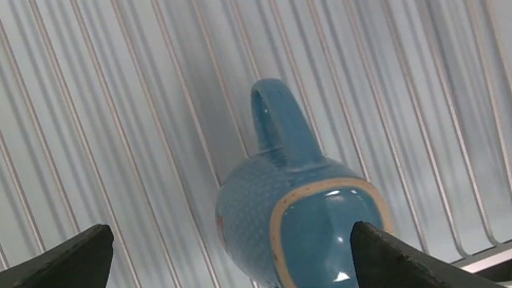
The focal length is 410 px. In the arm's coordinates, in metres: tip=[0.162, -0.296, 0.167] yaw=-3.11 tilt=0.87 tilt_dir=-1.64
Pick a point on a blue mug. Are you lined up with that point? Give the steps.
Blue mug: at (289, 205)
Spot straight below the gripper: (216, 215)
Offset right in the image ≈ 0.024 m
Offset up in the image ≈ 0.009 m
Image right, in the arm's axes = (cos(yaw), sin(yaw)) = (cos(-3.11), sin(-3.11)) = (-1.000, -0.032)
Image up, in the arm's axes = (-sin(yaw), cos(yaw)) = (0.032, -1.000)
Move = offset right × image right + offset up × image up = 0.024 × (-1.000, -0.032) + 0.009 × (0.032, -1.000) = (-0.024, -0.010) m
Target = tip + move = (0.162, -0.296) + (-0.024, -0.010) = (0.138, -0.306) m
Length of the move = √((-0.024)² + (-0.010)²) = 0.026 m
Lined up (within 0.02 m)? 0.026 ≥ 0.02, so no
